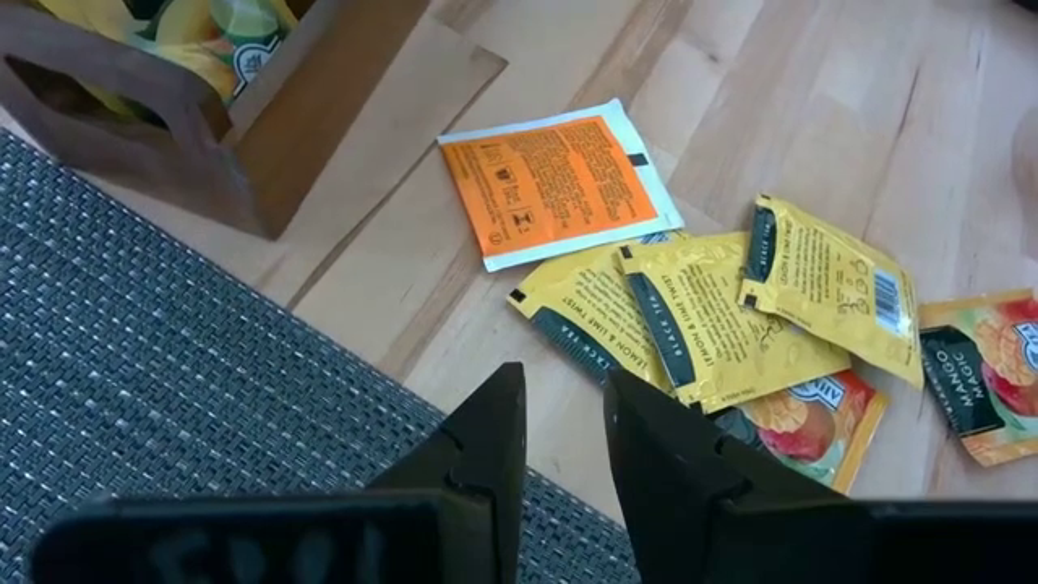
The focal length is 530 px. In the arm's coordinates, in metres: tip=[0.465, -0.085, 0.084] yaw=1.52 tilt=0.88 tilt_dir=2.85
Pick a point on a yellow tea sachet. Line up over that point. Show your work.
Yellow tea sachet: at (819, 281)
Spot straight below the gripper: (503, 451)
Error right in the image ≈ 0.119 m
Error up in the image ≈ 0.065 m
Image right, in the arm's axes = (cos(yaw), sin(yaw)) = (cos(1.52), sin(1.52)) = (0.051, 0.999)
Image up, in the arm's axes = (-sin(yaw), cos(yaw)) = (-0.999, 0.051)
Move = error right · image right + error up · image up = 0.119 · (0.051, 0.999) + 0.065 · (-0.999, 0.051) = (-0.059, 0.122) m
Goal = tip + move = (0.465, -0.085) + (-0.059, 0.122) = (0.406, 0.037) m
Length of the move = √((-0.059)² + 0.122²) = 0.136 m
Lined up before moving (within 0.02 m)? 0.136 ≥ 0.02, so no
